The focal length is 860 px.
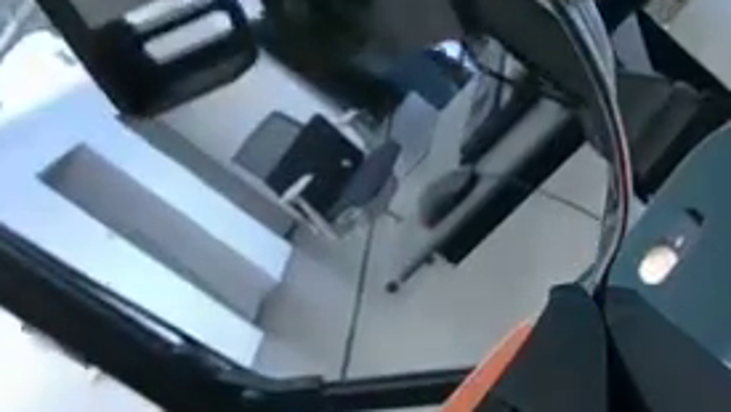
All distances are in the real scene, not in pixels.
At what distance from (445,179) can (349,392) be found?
609 mm

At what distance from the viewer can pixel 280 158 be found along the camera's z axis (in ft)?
13.989

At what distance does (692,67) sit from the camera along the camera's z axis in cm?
150.5

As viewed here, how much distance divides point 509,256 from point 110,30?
335.1 cm

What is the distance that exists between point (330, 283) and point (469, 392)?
450.7cm

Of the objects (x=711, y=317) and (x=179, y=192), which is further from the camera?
(x=179, y=192)

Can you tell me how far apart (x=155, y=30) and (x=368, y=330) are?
4287 mm

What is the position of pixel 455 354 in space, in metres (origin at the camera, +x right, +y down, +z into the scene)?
(0.354, 0.563, 3.286)

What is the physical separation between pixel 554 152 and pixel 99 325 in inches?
25.28

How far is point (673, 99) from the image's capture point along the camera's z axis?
22.99 inches

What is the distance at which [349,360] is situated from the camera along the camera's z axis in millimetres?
4376

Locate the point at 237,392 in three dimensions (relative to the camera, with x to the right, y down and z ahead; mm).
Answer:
(-87, 133, 653)

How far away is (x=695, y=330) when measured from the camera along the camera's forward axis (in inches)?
21.70

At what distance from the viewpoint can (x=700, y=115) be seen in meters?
0.581

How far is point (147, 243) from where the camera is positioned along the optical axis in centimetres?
547.2

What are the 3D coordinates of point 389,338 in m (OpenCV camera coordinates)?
(0.131, 0.619, 4.102)

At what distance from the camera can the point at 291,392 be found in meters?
0.655

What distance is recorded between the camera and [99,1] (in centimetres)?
19.3

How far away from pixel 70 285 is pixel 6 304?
0.131 feet
